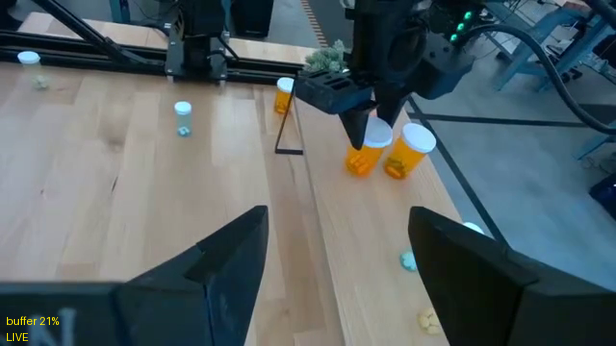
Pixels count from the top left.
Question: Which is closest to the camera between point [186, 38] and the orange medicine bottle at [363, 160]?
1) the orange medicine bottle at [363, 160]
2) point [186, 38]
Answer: 1

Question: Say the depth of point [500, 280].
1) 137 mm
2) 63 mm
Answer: 2

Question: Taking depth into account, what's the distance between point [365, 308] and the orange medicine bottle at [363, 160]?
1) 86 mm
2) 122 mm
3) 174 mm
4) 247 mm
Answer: 3

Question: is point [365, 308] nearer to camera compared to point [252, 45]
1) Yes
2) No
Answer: 1

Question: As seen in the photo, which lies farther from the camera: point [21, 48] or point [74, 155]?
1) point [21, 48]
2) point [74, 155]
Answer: 1

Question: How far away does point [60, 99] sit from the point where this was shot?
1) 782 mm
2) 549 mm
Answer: 2

